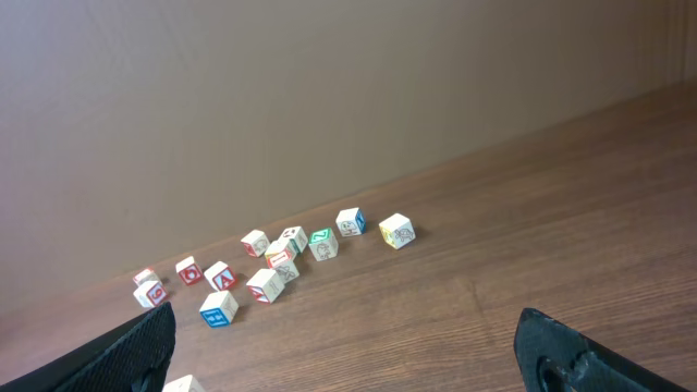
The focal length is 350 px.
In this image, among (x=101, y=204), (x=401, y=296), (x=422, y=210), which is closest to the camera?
(x=401, y=296)

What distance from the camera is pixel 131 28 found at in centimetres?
52.8

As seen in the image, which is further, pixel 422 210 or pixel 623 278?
pixel 422 210

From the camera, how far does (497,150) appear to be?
594 mm

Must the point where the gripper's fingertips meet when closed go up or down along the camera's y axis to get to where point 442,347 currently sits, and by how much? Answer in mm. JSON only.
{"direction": "down", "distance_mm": 96}

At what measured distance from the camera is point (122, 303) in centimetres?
59.9

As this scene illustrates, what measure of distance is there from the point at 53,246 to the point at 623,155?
3.200 ft

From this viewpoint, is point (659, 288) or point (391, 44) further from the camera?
point (391, 44)

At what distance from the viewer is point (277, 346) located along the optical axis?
0.37m

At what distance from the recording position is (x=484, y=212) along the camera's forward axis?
1.476 feet

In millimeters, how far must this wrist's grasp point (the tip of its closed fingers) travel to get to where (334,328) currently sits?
293

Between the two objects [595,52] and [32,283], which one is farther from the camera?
[32,283]

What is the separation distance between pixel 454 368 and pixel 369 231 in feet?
0.83

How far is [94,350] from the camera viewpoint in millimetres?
68

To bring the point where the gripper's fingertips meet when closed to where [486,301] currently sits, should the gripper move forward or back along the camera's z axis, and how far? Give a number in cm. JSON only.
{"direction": "forward", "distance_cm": 23.2}

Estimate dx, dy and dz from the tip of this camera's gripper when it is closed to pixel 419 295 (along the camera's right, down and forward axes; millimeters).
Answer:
(77, 69, 270)

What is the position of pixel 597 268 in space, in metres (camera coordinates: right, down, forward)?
(0.227, 0.066, 0.314)

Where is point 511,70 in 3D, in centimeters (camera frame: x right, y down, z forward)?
(26.6, -19.9, 56.1)

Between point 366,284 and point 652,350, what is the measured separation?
0.25 metres

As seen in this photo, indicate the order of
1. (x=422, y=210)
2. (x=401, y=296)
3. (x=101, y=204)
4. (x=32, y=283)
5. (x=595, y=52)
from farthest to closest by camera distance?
(x=32, y=283), (x=101, y=204), (x=595, y=52), (x=422, y=210), (x=401, y=296)

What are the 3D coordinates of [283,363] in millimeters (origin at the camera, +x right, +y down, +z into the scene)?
(-61, 168, 351)

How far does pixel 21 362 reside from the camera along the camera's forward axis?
54.7cm

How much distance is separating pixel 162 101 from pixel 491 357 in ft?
1.91

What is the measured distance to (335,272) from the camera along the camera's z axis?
45.4cm

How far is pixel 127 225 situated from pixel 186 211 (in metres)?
0.12

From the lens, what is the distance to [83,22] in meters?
0.52

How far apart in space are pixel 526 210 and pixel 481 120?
0.740 ft
